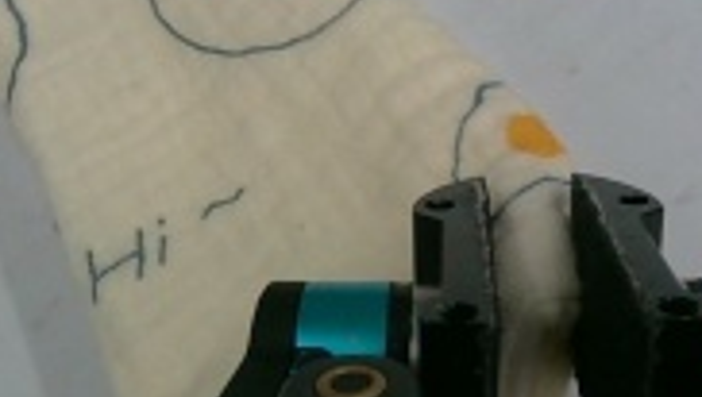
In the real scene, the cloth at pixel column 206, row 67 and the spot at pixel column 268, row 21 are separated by 0.6 in, point to point.
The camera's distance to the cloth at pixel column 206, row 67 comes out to 6.4 in.
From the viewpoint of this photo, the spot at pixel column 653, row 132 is 5.9 in away.
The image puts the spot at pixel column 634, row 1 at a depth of 6.5 in.
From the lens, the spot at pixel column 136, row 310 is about 5.8 in away.
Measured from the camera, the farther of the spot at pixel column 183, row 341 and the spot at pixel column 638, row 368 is the spot at pixel column 183, row 341.
